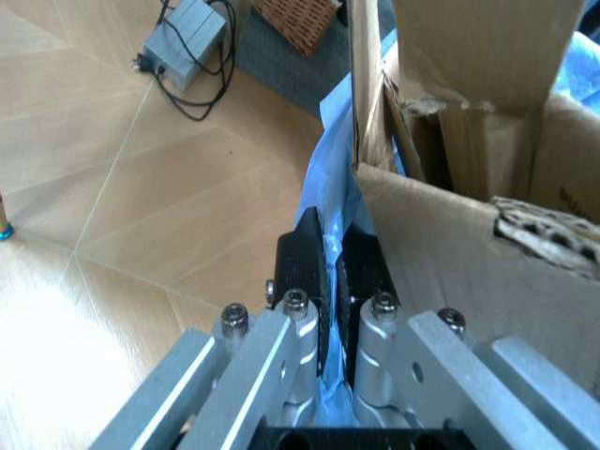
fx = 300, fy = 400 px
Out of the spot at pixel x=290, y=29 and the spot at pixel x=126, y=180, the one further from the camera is the spot at pixel x=290, y=29.
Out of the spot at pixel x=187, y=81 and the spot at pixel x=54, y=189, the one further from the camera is the spot at pixel x=187, y=81.
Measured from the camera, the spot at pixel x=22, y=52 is 0.740 metres away.
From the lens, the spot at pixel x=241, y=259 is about 0.803 metres away.
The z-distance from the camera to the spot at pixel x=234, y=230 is 0.822 metres.
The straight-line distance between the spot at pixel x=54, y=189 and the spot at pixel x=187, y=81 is 0.394 metres.
